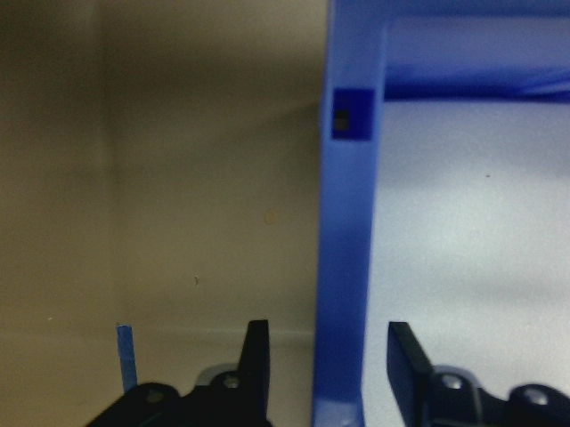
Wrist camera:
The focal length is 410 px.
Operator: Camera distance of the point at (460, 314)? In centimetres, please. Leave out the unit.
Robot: 21.2
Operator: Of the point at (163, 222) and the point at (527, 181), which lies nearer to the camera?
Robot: point at (527, 181)
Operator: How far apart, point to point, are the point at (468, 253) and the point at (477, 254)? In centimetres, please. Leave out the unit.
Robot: 0.5
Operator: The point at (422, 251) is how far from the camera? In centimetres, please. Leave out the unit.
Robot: 20.7
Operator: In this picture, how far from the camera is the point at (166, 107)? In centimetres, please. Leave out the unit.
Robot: 22.4
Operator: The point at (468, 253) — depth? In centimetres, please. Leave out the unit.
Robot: 20.5
